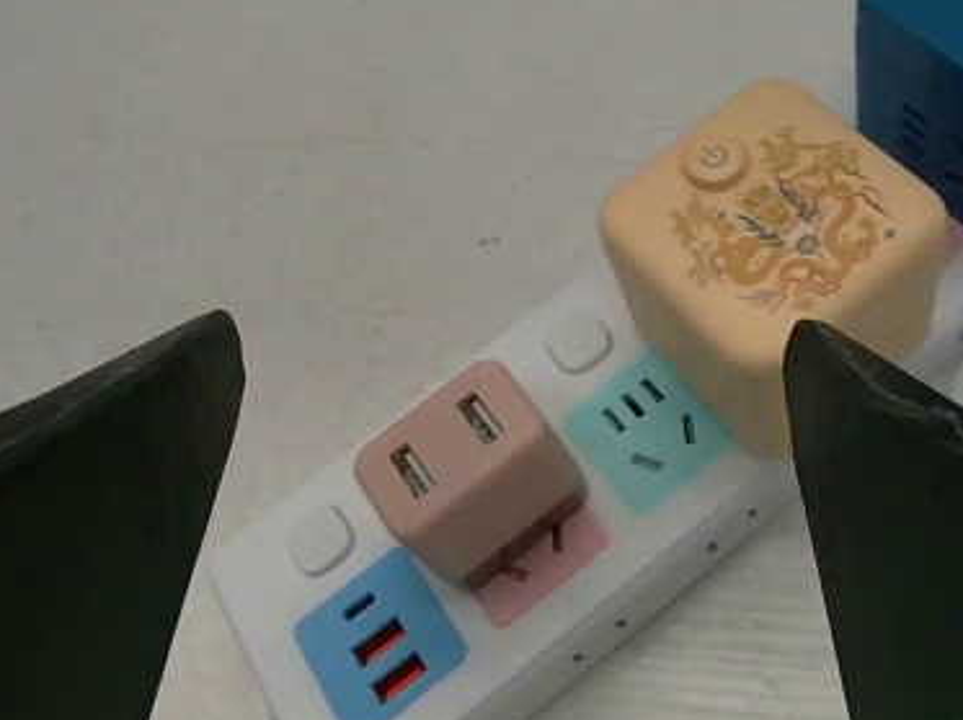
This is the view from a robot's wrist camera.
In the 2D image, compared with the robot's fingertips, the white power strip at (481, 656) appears lower.
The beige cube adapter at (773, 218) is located 8.1 cm from the end effector's fingertips.
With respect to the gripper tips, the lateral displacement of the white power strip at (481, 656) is 1.0 cm left.
